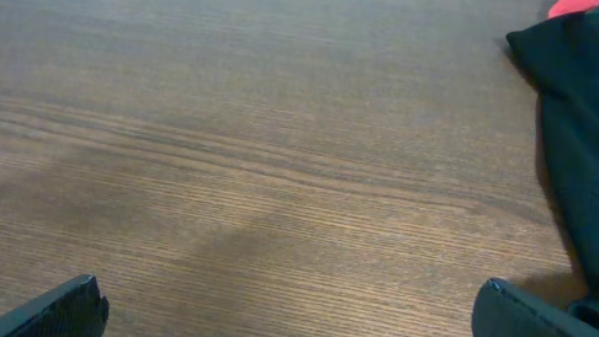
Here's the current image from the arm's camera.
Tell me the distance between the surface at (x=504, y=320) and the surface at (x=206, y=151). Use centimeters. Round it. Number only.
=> 23
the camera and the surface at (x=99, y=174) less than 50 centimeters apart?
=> yes
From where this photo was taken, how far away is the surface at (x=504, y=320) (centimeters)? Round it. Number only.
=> 9
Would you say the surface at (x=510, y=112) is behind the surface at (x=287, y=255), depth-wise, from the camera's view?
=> yes
